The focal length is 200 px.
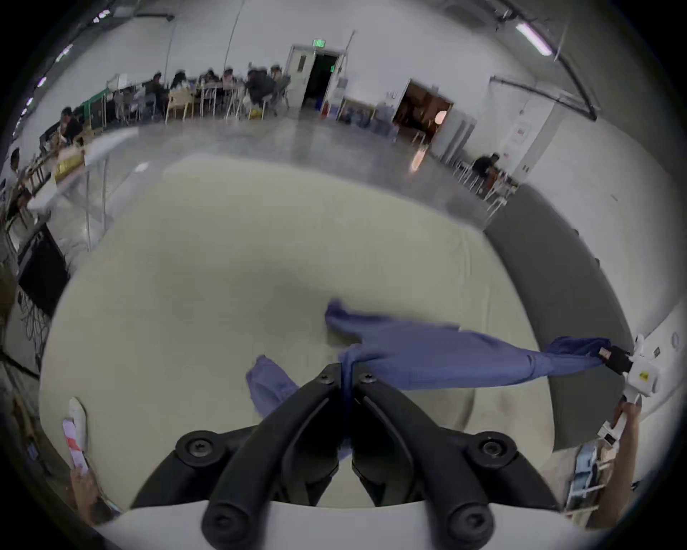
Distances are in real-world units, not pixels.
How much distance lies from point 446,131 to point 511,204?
226.91 inches

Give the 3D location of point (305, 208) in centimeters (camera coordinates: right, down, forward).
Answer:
(-14.2, -24.9, 72.6)

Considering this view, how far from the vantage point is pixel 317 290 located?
0.523 meters

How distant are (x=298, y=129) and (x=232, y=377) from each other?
160.40 inches

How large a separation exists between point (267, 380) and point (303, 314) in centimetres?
17.5

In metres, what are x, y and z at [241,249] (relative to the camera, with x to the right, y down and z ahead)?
(-0.290, -0.076, 0.529)

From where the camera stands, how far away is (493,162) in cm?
351.8

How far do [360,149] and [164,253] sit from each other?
3.544 meters

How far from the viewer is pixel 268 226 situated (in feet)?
2.016

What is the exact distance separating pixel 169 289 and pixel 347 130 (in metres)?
5.048

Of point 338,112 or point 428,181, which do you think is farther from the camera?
point 338,112

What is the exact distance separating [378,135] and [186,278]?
5901 mm

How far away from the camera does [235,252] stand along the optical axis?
51.6 centimetres

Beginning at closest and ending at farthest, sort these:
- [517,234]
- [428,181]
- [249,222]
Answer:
[249,222] < [517,234] < [428,181]

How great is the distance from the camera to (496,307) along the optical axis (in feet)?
2.397

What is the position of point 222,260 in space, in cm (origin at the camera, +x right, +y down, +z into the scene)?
(-32.7, -4.2, 48.8)

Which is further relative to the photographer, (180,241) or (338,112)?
(338,112)

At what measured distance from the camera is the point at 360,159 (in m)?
2.774

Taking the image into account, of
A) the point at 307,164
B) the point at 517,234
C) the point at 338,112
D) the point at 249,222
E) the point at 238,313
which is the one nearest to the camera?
the point at 238,313

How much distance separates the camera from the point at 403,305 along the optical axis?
58.0cm

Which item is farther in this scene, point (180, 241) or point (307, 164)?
point (307, 164)

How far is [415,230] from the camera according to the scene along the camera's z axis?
34.23 inches

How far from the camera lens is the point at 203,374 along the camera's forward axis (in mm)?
314
